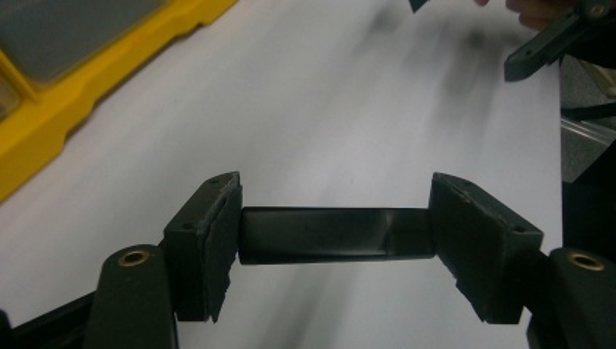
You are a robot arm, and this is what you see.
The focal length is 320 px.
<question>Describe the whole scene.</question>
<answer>A pair of black gripper jaws holds a dark, smooth object by its ends above a pale, flat surface. A yellow-edged object with a grey area sits at the upper left. At the upper right, part of a hand and some dark equipment can be seen near the edge of the surface.</answer>
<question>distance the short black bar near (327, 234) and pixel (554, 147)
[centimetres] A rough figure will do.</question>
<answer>24</answer>
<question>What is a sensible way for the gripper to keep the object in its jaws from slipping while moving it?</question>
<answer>Keep a firm, steady squeeze on both ends.</answer>
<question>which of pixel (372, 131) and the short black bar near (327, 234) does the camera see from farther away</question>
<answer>pixel (372, 131)</answer>
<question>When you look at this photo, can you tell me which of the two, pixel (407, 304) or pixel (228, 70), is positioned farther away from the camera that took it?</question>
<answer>pixel (228, 70)</answer>
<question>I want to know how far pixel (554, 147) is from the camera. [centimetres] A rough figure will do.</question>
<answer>24</answer>
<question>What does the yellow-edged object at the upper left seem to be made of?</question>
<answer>Its yellow edge looks like hard plastic.</answer>
